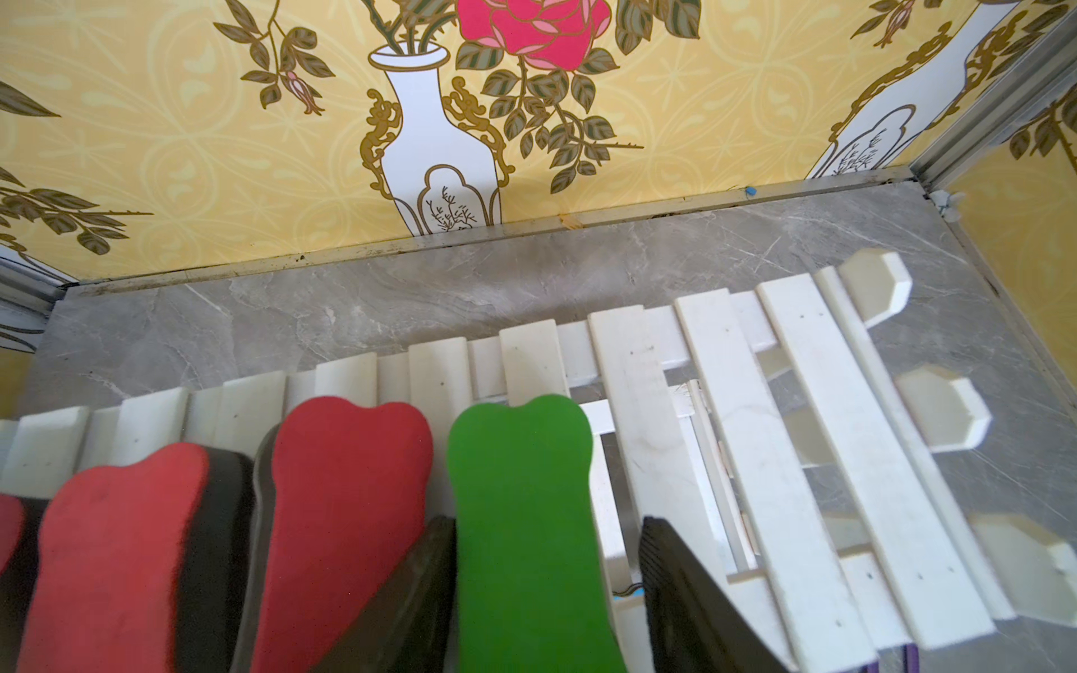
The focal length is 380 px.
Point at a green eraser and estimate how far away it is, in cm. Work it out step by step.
Position in the image: (519, 466)
Edge pixels: (457, 540), (596, 533)
Apparent size = √((596 - 457)² + (540 - 533)²) = 139 px
Actual size ≈ 3.3 cm
Distance = focal length · actual size / apparent size = 380 · 3.3 / 139 = 9.0 cm
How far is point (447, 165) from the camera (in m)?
0.425
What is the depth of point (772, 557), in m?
0.104
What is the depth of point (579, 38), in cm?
33.1
